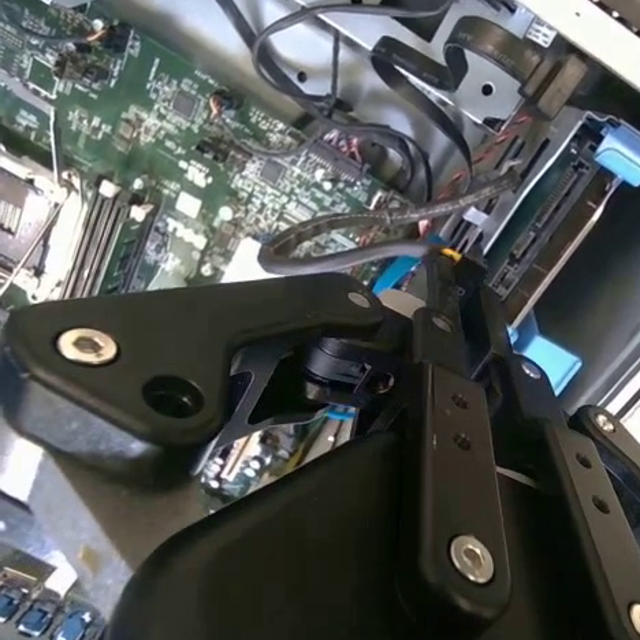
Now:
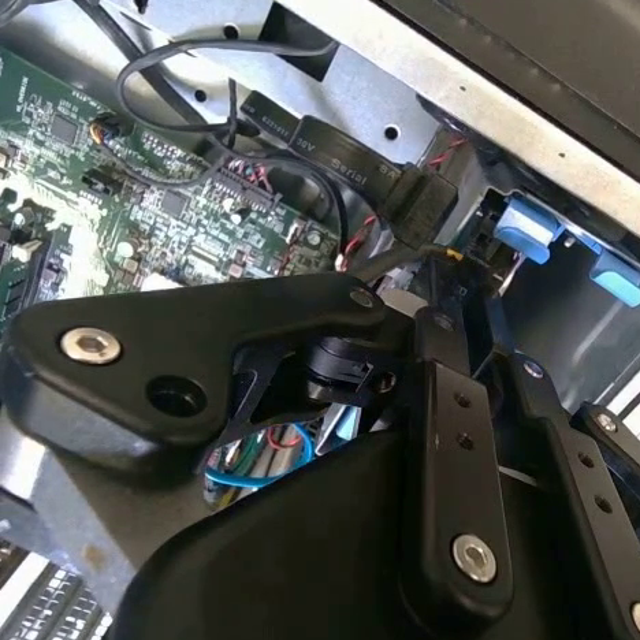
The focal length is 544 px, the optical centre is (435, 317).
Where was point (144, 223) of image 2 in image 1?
[243, 191]
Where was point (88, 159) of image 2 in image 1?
[201, 131]
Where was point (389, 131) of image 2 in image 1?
[485, 88]
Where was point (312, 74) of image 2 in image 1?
[422, 36]
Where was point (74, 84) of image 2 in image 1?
[197, 64]
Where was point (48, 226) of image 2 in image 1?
[160, 192]
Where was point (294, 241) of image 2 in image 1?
[377, 209]
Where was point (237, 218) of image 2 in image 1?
[328, 185]
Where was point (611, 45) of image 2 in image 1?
out of view
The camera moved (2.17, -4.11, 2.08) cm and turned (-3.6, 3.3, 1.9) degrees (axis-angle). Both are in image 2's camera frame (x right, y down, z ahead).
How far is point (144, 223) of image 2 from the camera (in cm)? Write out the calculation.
In image 1: (243, 191)
Lens distortion: small
Corrected for the turn = (243, 191) rotated by (3.6, -3.3, -1.9) degrees = (199, 158)
Shift in y = 158 − 223 = -65 px
Pixels from centre = 158 − 317 = -159 px
Depth = (focal length × move down − pixels from centre × move ahead) / shift = (544 × (-4.11) − (-159) × 2.08) / (-65) = (-2235.84 − (-330.72)) / (-65) = -1905.12 / (-65) = 29.3 cm
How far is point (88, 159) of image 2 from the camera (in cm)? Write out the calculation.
In image 1: (201, 131)
Lens distortion: small
Corrected for the turn = (201, 131) rotated by (3.6, -3.3, -1.9) degrees = (150, 95)
Shift in y = 95 − 159 = -64 px
Pixels from centre = 95 − 317 = -222 px
Depth = (focal length × move down − pixels from centre × move ahead) / shift = (544 × (-4.11) − (-222) × 2.08) / (-64) = (-2235.84 − (-461.76)) / (-64) = -1774.08 / (-64) = 27.7 cm
